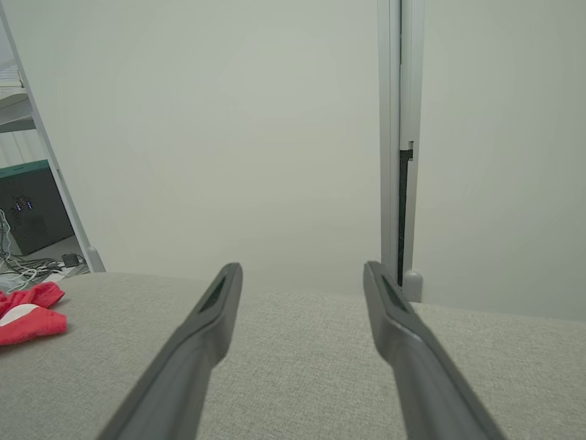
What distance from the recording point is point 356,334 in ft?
0.917

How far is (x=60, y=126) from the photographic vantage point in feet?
2.928

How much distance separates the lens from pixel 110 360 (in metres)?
0.272

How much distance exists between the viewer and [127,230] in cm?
93.9

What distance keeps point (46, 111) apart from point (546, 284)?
1.322 metres

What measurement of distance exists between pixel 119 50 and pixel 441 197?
0.785 metres

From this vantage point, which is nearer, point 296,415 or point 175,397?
point 175,397

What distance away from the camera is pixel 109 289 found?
44.2 centimetres

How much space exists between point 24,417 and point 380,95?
0.621 m

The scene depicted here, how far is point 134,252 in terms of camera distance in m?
0.964

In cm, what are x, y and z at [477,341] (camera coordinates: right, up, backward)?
(16.2, -10.7, -25.3)

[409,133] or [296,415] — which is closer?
[296,415]

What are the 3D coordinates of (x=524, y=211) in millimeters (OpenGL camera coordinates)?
(403, 15, -517)

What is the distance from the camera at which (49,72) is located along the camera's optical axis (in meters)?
0.836

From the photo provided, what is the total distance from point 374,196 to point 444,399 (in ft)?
1.902

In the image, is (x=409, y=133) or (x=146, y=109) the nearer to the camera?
(x=409, y=133)

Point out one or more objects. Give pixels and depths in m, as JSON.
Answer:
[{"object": "dark box", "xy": [26, 214], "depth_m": 1.823}, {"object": "upright post", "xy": [406, 152], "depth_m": 0.572}]

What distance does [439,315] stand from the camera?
30.3 centimetres
